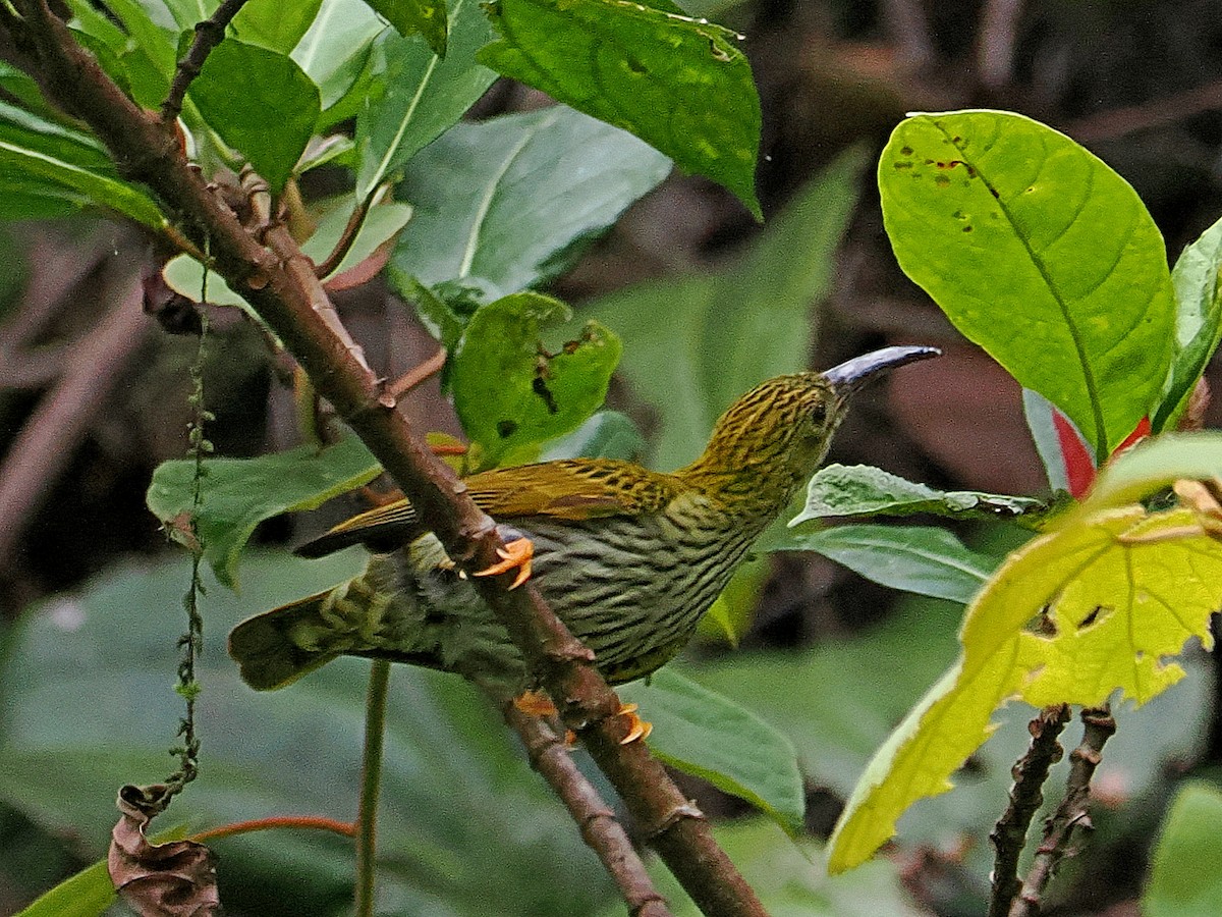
From end to end, how long is the mossy hanging vine at [196, 549]? A rough figure will do. Tell me briefly. It measures roughly 14 cm.
What is the true length of the green leaf at [1035, 261], not its size in pixels? A rough figure will do. Tell me briefly. 8 cm, roughly.
The green leaf at [1035, 261] width? A rough figure will do. Tell me briefly. Somewhere near 5 cm.
Which one is farther, camera-wise: the green leaf at [1035, 261] or the mossy hanging vine at [196, 549]? Tell me briefly. That would be the mossy hanging vine.
